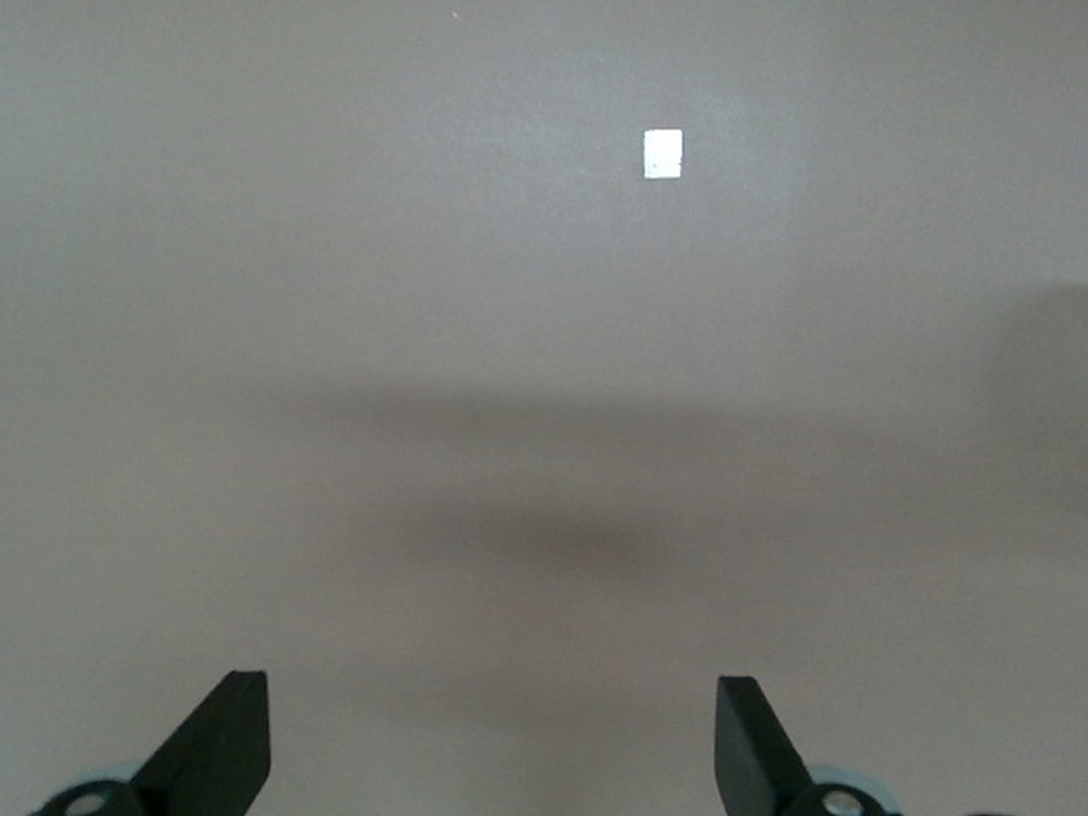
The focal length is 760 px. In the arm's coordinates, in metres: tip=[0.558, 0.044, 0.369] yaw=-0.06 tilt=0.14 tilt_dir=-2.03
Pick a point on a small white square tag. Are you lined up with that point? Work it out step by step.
Small white square tag: at (665, 153)
Going straight down, the gripper lands at: (557, 376)
Gap right in the picture ~ 0.073 m
Gap up in the picture ~ 0.148 m
Picture right, in the arm's axes = (cos(yaw), sin(yaw)) = (cos(-0.06), sin(-0.06)) = (0.998, -0.060)
Picture up, in the arm's axes = (-sin(yaw), cos(yaw)) = (0.060, 0.998)
Move = gap right * picture right + gap up * picture up = 0.073 * (0.998, -0.060) + 0.148 * (0.060, 0.998) = (0.082, 0.143) m
Target = tip + move = (0.558, 0.044) + (0.082, 0.143) = (0.640, 0.187) m
Distance to move = sqrt(0.082**2 + 0.143**2) = 0.165 m
Lined up (within 0.02 m)? 0.165 >= 0.02, so no
